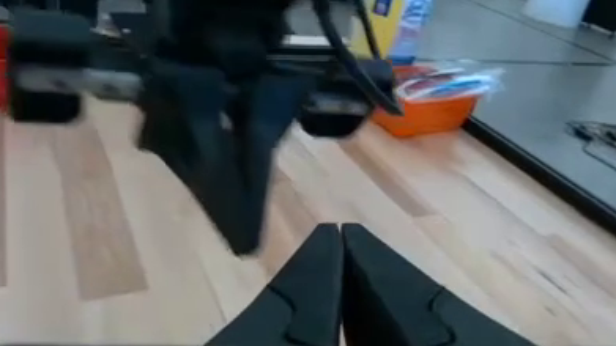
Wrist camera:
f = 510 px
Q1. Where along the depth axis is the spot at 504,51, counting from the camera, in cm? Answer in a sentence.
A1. The spot at 504,51 lies at roughly 476 cm from the camera.

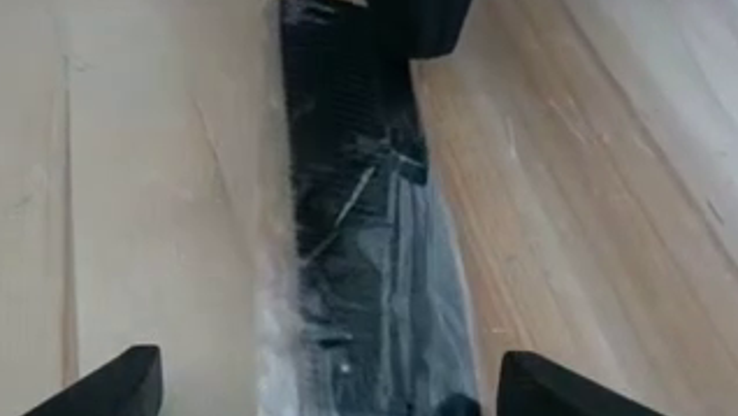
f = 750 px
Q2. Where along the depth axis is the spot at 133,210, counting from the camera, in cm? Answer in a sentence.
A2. The spot at 133,210 lies at roughly 13 cm from the camera.

